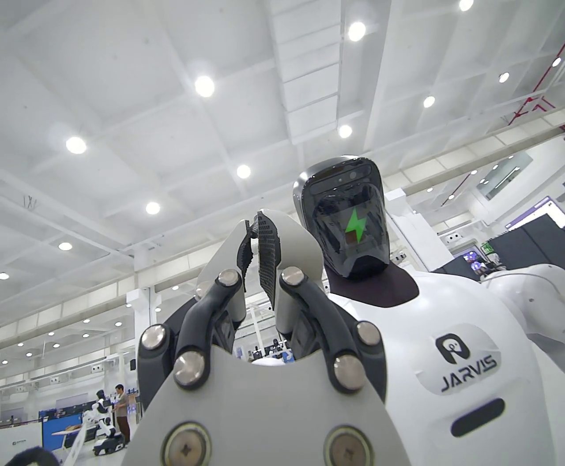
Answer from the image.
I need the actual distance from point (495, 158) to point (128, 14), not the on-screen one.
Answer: 26.1 ft
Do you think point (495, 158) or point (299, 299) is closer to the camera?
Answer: point (299, 299)
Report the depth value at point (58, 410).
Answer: 14.7 ft
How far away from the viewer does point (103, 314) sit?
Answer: 19.0 ft
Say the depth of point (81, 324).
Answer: 19.0 ft
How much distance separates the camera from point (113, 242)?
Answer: 15.3 ft
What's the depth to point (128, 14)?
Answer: 6.7 ft
